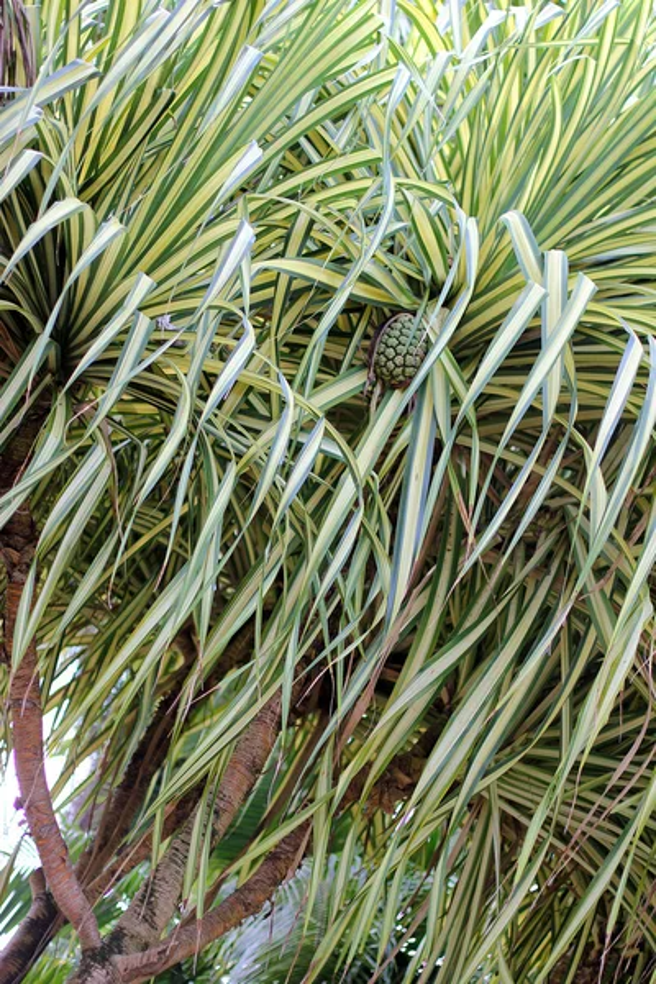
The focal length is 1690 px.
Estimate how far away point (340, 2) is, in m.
3.631
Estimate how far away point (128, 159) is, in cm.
368.6
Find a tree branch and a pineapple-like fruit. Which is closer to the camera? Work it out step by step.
Tree branch: pixel (266, 874), depth ≈ 410.3 cm
Pineapple-like fruit: pixel (397, 351), depth ≈ 371.6 cm
Compare the depths: 371.6 < 410.3
Closer: pineapple-like fruit
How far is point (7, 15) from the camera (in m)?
3.463
